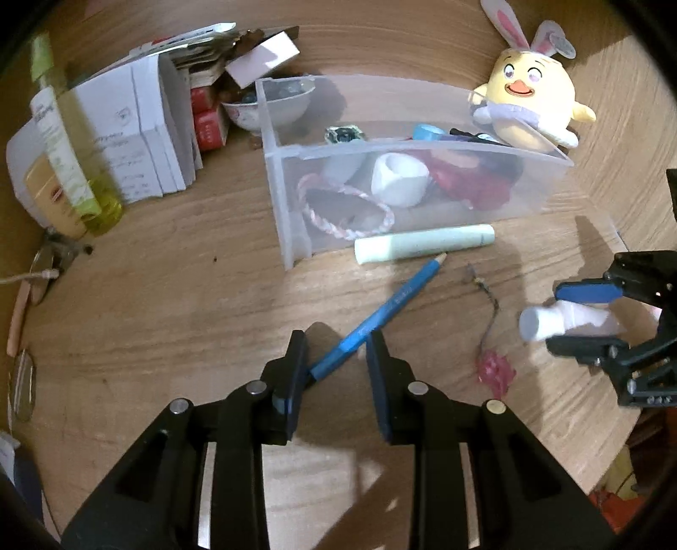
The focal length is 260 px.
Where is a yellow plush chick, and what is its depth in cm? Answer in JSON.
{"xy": [529, 110], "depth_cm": 22.2}
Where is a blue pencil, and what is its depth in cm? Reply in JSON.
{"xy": [381, 315], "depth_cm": 13.6}
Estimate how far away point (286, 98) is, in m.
0.203
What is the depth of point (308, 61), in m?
0.254
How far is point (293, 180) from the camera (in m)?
0.107
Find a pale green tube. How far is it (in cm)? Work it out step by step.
Location: (423, 247)
Edges: (423, 230), (426, 256)
Apparent span = √((426 - 423)² + (256 - 230)²) = 26 px
Real span ≈ 1.6 cm
Distance from the camera = focal length · real span / apparent span = 260 · 1.6 / 26 = 16.0 cm
